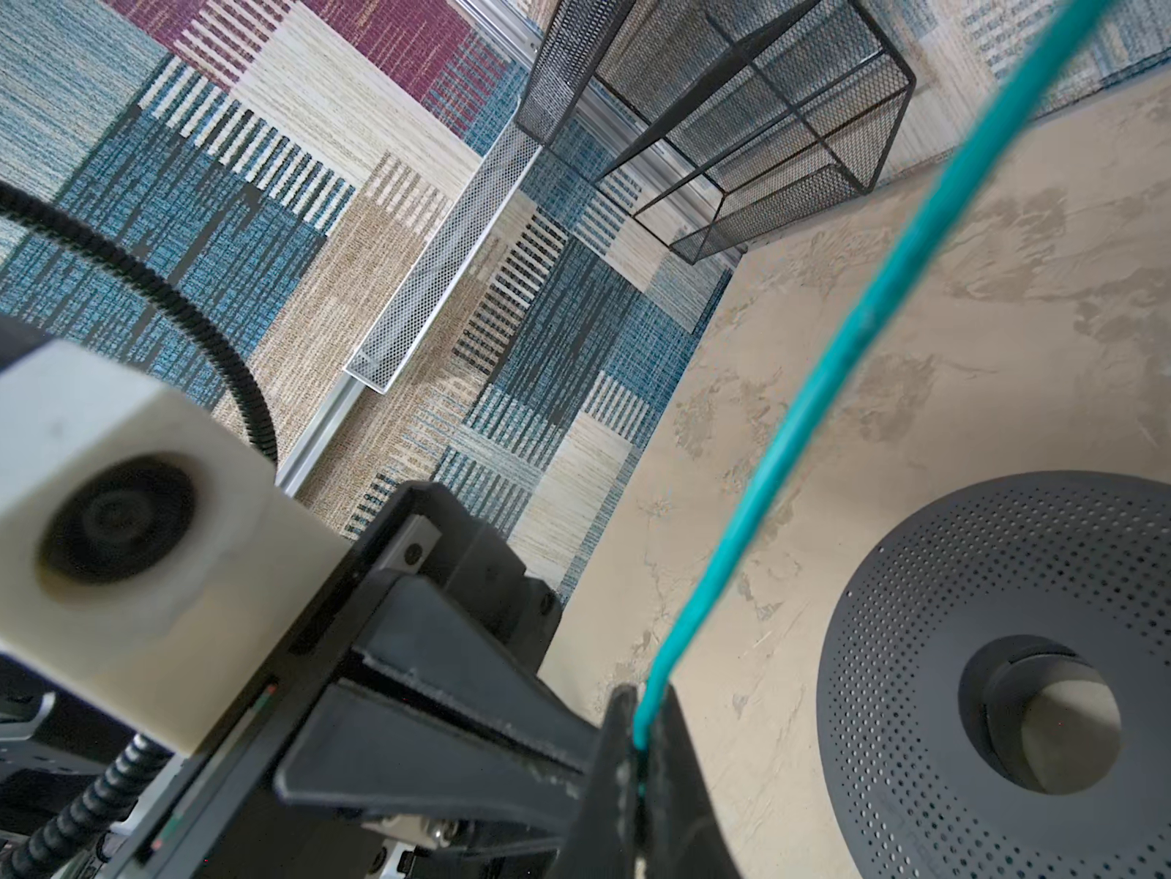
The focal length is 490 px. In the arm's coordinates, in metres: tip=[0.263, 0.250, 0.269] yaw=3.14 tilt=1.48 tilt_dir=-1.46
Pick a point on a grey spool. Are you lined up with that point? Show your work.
Grey spool: at (1119, 569)
Where the gripper would land if lowered vertically: (635, 716)
Error right in the picture ~ 0.079 m
Error up in the picture ~ 0.081 m
Picture right, in the arm's axes = (cos(yaw), sin(yaw)) = (cos(3.14), sin(3.14)) = (-1.000, 0.002)
Picture up, in the arm's axes = (-sin(yaw), cos(yaw)) = (-0.002, -1.000)
Move = error right * picture right + error up * picture up = 0.079 * (-1.000, 0.002) + 0.081 * (-0.002, -1.000) = (-0.079, -0.081) m
Target = tip + move = (0.263, 0.250) + (-0.079, -0.081) = (0.184, 0.169) m
Length of the move = sqrt((-0.079)**2 + (-0.081)**2) = 0.113 m
Lined up (within 0.02 m)? 0.113 >= 0.02, so no
